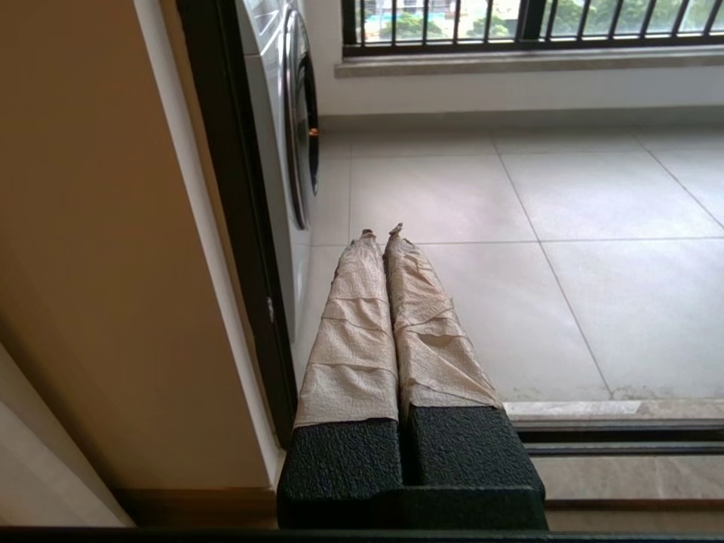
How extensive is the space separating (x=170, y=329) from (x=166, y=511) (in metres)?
0.50

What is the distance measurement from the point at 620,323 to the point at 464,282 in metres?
0.41

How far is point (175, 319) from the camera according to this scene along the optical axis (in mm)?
588

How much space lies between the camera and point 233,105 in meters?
0.51

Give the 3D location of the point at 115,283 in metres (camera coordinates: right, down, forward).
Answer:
(-0.282, 0.013, 0.550)

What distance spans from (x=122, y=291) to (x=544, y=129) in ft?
6.66

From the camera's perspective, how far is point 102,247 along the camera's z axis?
51.7 cm

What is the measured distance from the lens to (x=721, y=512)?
0.92m

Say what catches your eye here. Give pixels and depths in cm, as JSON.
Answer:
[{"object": "threshold track", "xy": [631, 432], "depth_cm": 103.0}]

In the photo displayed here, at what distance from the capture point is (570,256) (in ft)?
4.99

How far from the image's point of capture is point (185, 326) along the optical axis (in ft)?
1.96

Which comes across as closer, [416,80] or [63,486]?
[63,486]

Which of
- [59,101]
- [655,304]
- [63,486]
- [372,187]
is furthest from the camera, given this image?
[372,187]

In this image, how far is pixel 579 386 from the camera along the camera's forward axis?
1144 mm

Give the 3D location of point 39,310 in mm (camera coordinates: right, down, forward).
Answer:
(-392, 47, 578)

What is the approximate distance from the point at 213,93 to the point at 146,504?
0.78 m

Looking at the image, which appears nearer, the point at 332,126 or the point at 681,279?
the point at 681,279

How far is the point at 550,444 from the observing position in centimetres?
102.8
